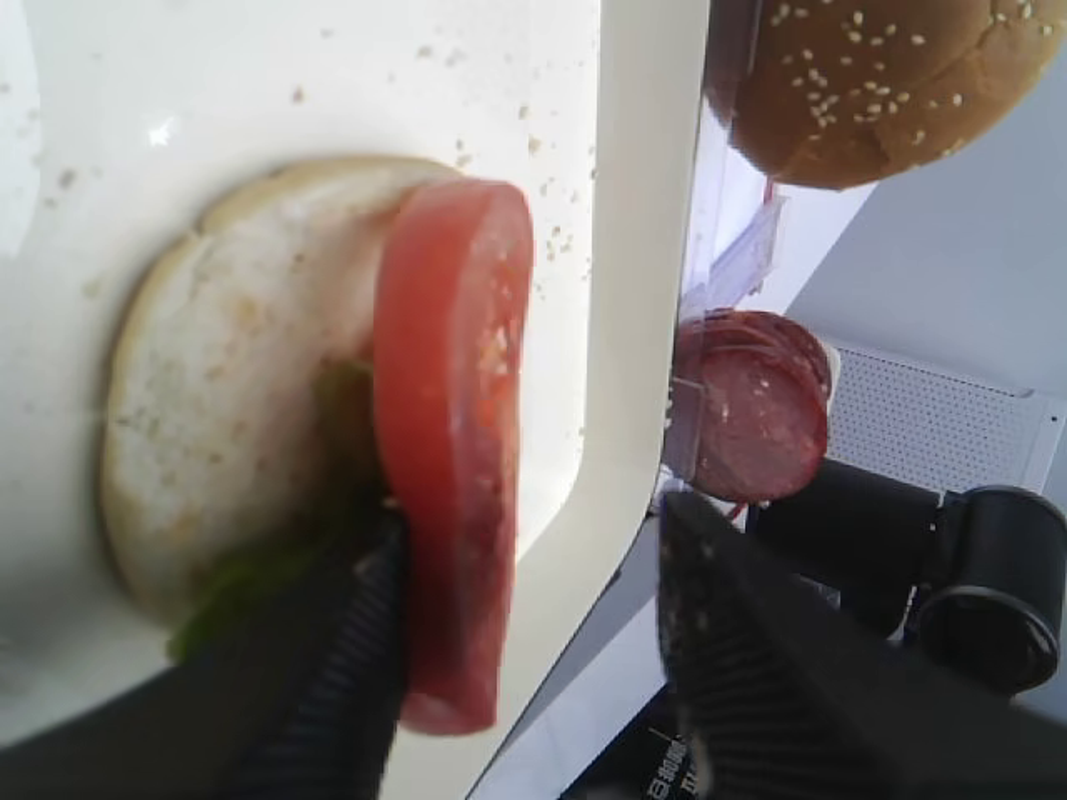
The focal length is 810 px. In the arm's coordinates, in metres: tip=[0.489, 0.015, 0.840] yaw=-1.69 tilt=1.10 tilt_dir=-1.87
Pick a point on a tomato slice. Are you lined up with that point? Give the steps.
Tomato slice: at (457, 259)
Going straight down, the gripper lands at: (499, 533)
Offset right in the image ≈ 0.003 m
Offset up in the image ≈ 0.043 m
Image right, in the arm's axes = (cos(yaw), sin(yaw)) = (cos(-1.69), sin(-1.69)) = (-0.119, -0.993)
Image up, in the arm's axes = (-sin(yaw), cos(yaw)) = (0.993, -0.119)
Move = offset right * image right + offset up * image up = 0.003 * (-0.119, -0.993) + 0.043 * (0.993, -0.119) = (0.042, -0.008) m
Target = tip + move = (0.489, 0.015) + (0.042, -0.008) = (0.531, 0.007) m
Distance to move = sqrt(0.042^2 + (-0.008)^2) = 0.043 m
Lined up (within 0.02 m)? 0.043 >= 0.02, so no
